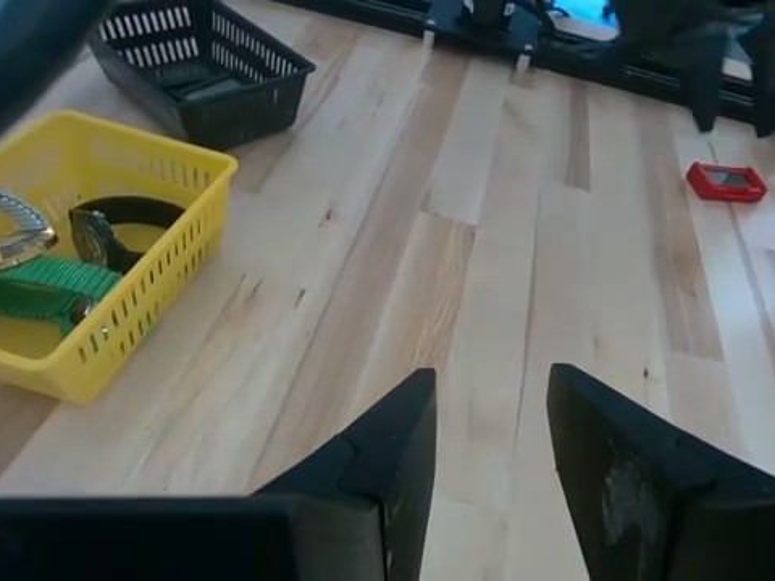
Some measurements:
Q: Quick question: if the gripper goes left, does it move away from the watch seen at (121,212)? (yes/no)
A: no
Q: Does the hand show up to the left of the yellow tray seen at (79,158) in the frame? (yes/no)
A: no
